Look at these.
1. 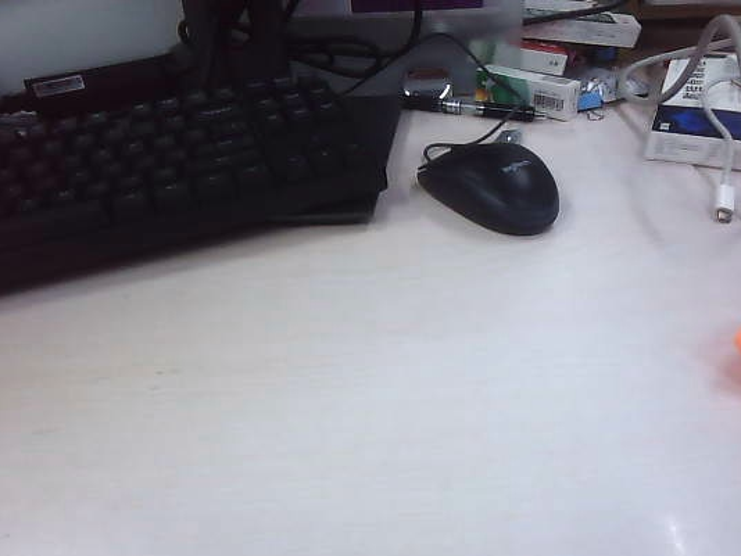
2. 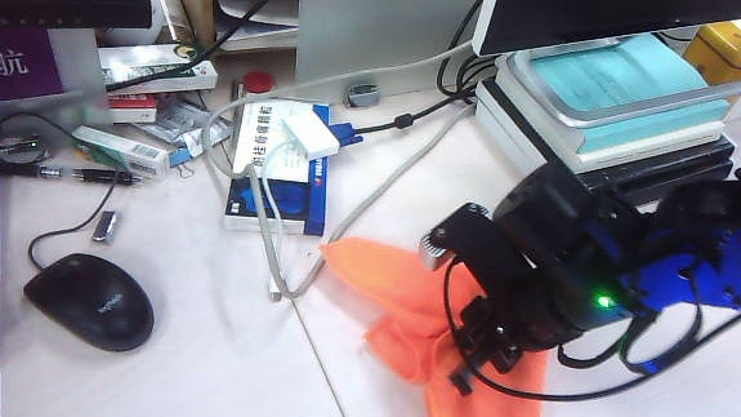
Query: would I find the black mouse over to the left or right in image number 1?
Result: right
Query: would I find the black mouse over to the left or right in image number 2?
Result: left
